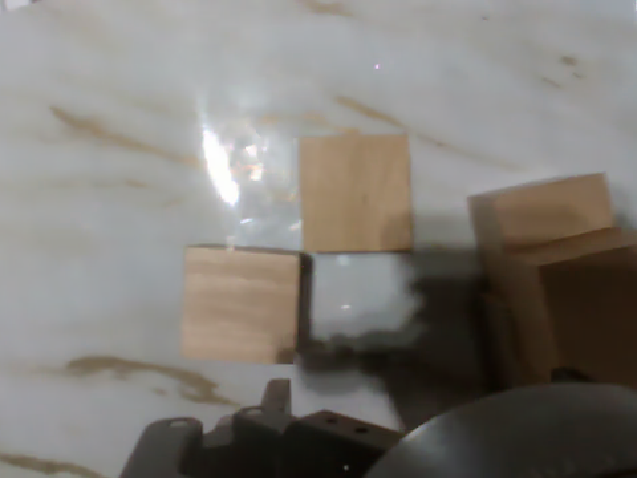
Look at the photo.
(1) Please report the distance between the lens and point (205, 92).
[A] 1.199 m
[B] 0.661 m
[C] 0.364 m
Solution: C
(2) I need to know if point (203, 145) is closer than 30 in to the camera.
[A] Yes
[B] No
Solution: A
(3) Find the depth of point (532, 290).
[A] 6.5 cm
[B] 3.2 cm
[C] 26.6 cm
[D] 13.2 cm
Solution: C
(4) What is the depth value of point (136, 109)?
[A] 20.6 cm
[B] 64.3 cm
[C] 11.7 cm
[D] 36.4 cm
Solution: D
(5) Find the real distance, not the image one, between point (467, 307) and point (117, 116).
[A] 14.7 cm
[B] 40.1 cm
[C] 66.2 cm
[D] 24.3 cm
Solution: D
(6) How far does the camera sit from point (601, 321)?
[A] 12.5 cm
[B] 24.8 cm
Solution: B
